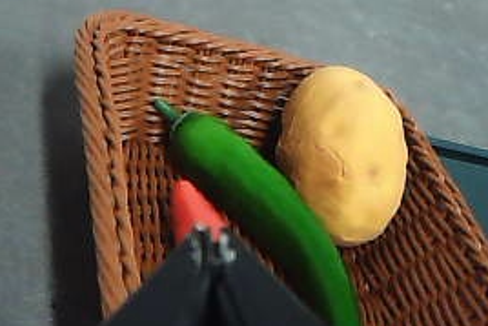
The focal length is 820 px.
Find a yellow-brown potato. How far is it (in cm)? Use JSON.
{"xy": [343, 152], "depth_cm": 38.7}
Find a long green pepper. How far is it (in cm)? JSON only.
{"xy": [263, 206], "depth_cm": 38.1}
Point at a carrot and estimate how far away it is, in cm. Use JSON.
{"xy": [195, 206], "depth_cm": 36.0}
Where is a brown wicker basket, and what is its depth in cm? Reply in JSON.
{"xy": [117, 179], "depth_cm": 30.5}
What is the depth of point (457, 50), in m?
0.708
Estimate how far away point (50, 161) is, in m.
0.390
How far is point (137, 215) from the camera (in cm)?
37.3
